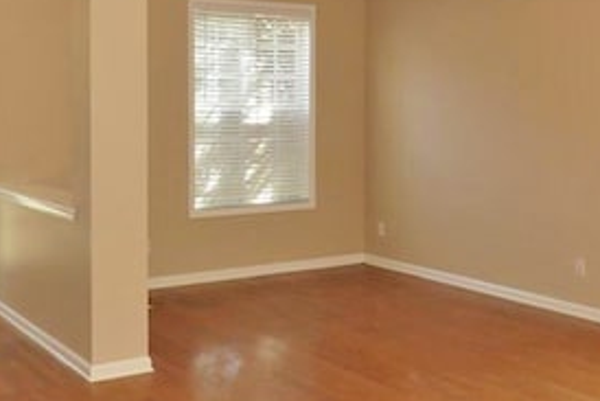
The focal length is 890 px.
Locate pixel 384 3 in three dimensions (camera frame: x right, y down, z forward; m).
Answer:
(0.78, -1.83, 8.08)

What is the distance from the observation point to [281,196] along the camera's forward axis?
8.06 metres

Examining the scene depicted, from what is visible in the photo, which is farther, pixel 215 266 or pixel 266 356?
pixel 215 266

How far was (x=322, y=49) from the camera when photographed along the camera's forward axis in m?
8.12

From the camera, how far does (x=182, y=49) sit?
740cm

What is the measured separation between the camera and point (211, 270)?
7700 mm

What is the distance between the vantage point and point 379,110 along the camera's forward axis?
8273 millimetres

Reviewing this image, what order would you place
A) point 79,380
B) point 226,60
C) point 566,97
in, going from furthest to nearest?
point 226,60 > point 566,97 > point 79,380

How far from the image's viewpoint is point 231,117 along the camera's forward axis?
25.4 feet

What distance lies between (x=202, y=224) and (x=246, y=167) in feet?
2.13

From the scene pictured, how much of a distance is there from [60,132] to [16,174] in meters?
0.46

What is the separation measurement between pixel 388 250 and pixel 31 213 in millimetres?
3516

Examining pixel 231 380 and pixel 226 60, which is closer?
pixel 231 380

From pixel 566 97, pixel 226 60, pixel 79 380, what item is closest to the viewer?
pixel 79 380

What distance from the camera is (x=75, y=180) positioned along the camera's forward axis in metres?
5.10

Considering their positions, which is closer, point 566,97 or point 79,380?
point 79,380

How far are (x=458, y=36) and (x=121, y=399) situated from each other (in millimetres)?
4152

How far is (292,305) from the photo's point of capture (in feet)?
22.4

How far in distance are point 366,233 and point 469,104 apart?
1.87 meters

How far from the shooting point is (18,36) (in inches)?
264

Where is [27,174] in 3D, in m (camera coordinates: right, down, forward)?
(-2.06, -0.21, 6.85)

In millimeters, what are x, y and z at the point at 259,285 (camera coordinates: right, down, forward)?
(-333, 703, 7537)

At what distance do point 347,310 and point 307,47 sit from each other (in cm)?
263
